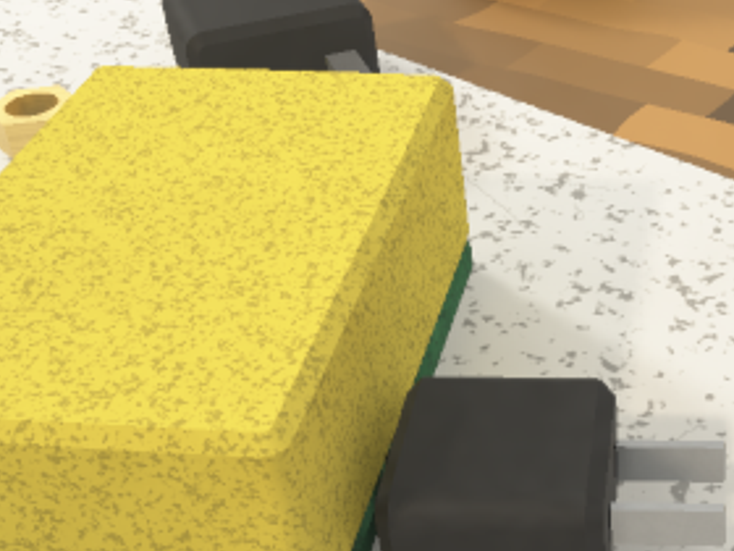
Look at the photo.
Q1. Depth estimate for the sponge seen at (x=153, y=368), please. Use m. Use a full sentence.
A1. Seen from the camera, the sponge seen at (x=153, y=368) lies at a depth of 0.176 meters.

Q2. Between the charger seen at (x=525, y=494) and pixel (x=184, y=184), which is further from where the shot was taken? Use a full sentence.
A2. From the camera's viewpoint, the farther of pixel (x=184, y=184) and the charger seen at (x=525, y=494) is pixel (x=184, y=184).

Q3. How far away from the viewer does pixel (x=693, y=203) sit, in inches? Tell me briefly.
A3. The distance between the lens and pixel (x=693, y=203) is 10.4 inches.

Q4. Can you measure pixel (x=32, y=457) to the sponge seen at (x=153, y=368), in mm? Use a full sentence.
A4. A straight line from pixel (x=32, y=457) to the sponge seen at (x=153, y=368) would be 17 millimeters long.

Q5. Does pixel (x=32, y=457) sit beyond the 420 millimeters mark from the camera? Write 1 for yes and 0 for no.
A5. 0

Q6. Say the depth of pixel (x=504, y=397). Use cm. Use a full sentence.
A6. In this image, the depth of pixel (x=504, y=397) is roughly 19.0 centimeters.

